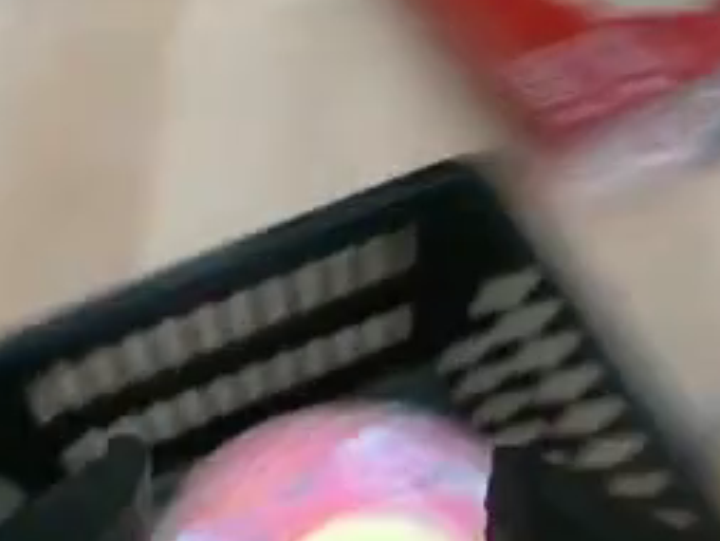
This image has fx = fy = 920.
Question: Let me know whether the spot at (138, 289) is farther from the camera than 30 cm.
[a] No
[b] Yes
Answer: a

Question: From where this photo was taken, how far away is the spot at (314, 377)?
[a] 6.7 cm
[b] 18.4 cm
[c] 30.7 cm
[d] 11.1 cm
Answer: b

Question: please estimate depth for the spot at (75, 343)
[a] 2.8 cm
[b] 8.7 cm
[c] 4.9 cm
[d] 15.3 cm
Answer: d

